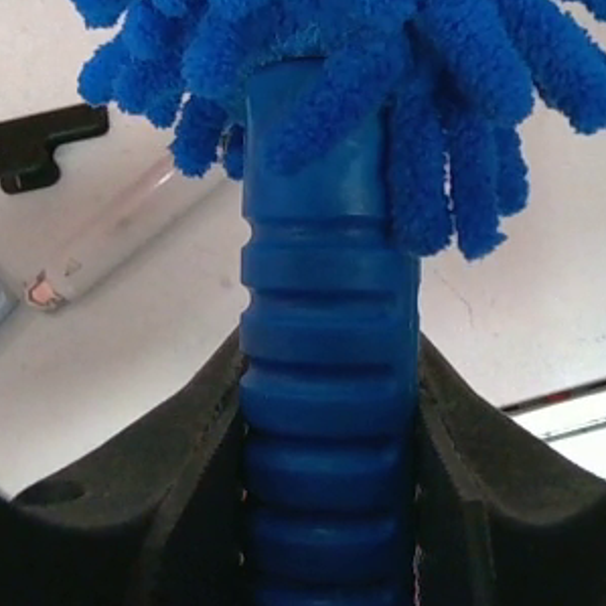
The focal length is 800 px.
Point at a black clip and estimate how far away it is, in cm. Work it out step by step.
Pixel: (19, 146)
Edge pixels: (18, 118), (34, 189)
Size in pixels = sqrt((34 - 18)**2 + (189 - 118)**2) = 73 px
Real size ~ 4.3 cm
Depth = focal length * real size / size in pixels = 800 * 4.3 / 73 = 47.1 cm
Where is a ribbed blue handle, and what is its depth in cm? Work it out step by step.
Pixel: (329, 321)
Edge pixels: (242, 398), (416, 398)
Size in pixels = 416 - 242 = 174 px
Real size ~ 2.4 cm
Depth = focal length * real size / size in pixels = 800 * 2.4 / 174 = 11.0 cm
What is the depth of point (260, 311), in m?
0.111
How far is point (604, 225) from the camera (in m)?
0.426
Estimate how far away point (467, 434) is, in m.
0.095
